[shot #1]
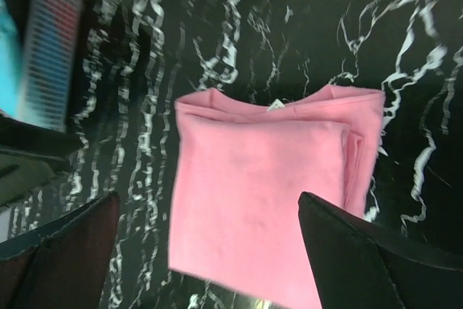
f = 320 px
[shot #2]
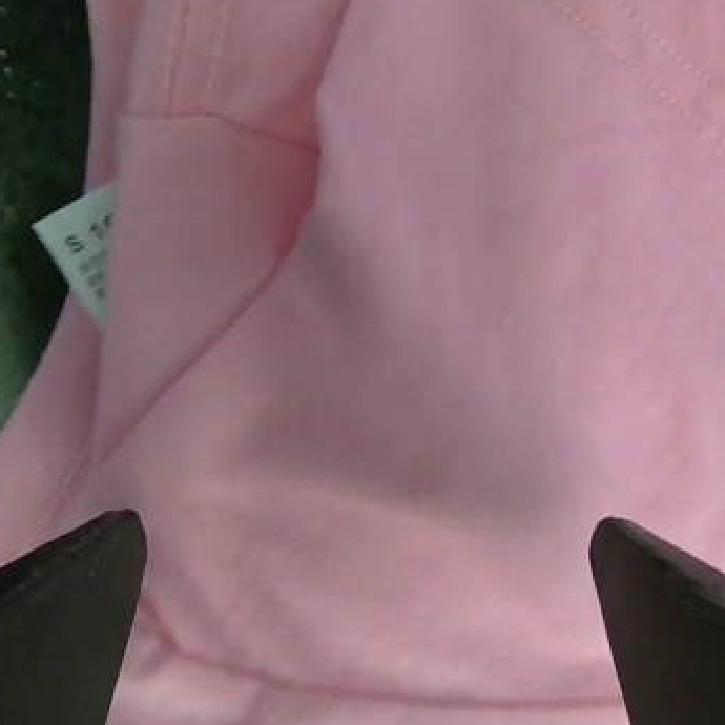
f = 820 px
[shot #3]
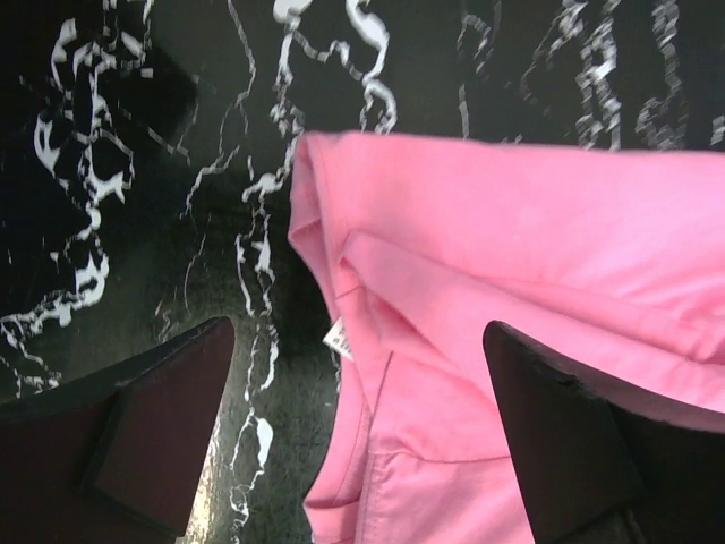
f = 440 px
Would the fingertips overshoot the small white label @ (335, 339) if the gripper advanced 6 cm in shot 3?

yes

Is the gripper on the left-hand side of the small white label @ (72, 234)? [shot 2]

no

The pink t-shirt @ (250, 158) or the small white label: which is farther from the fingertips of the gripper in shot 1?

small white label

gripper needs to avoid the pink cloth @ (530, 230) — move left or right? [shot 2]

left

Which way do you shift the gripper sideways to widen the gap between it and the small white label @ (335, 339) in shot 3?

right

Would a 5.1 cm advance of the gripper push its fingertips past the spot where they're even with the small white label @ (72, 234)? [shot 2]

yes

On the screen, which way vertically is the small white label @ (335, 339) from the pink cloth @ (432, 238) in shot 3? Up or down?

down

